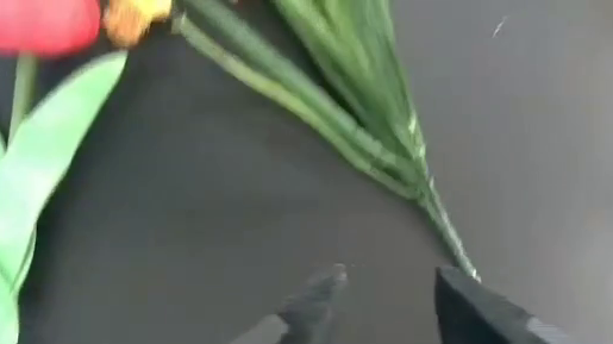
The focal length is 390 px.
> Where, right or left, would the thin green stem seen at (27, 60) be in a left-right mirrored copy of the picture?
Right
> After a horizontal flip of this photo, the gripper would be on which side of the red tulip seen at (41, 27): left or right?
Left
> To move the thin green stem seen at (27, 60) off the picture by the shortest route, should it be slid left or right?
Left
